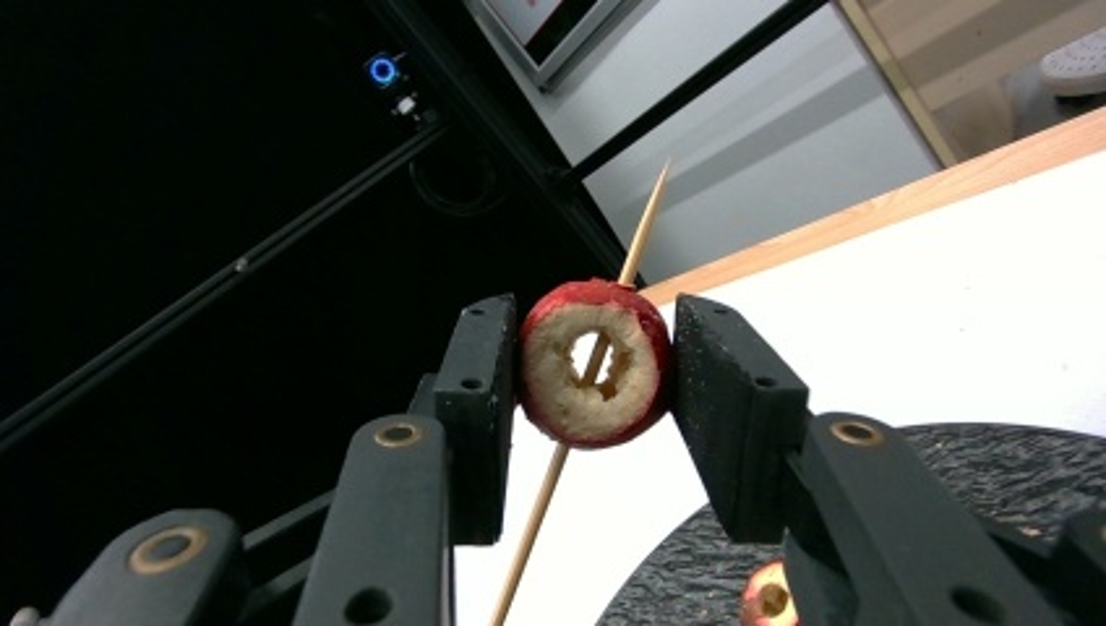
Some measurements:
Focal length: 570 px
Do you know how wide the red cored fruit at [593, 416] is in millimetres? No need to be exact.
Around 25 mm across.
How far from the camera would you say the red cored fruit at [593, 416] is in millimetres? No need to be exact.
Close to 96 mm.
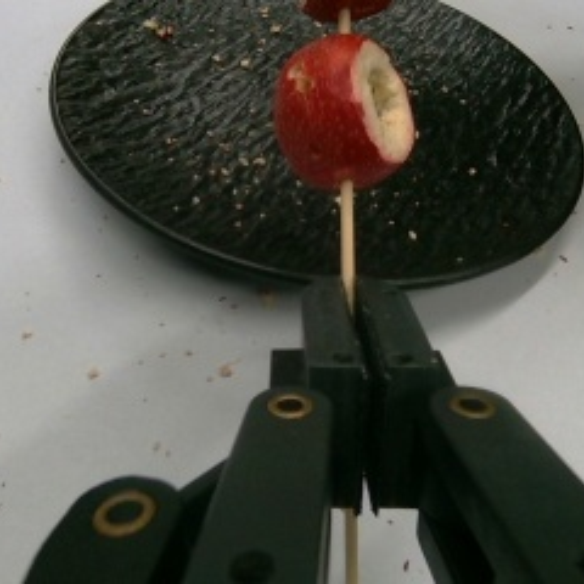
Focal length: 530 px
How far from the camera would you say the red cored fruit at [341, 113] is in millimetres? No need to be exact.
Close to 83 mm.
